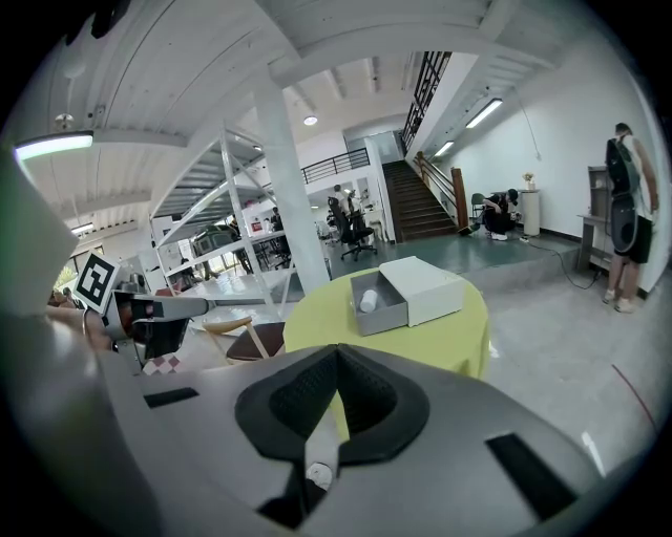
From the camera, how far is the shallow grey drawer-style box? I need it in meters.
around 0.33 metres
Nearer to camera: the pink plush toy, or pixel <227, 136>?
pink plush toy not found
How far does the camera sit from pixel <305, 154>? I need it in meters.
around 6.68 metres
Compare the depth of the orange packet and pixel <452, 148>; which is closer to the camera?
no orange packet in view
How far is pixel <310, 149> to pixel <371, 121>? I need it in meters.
around 3.17 metres
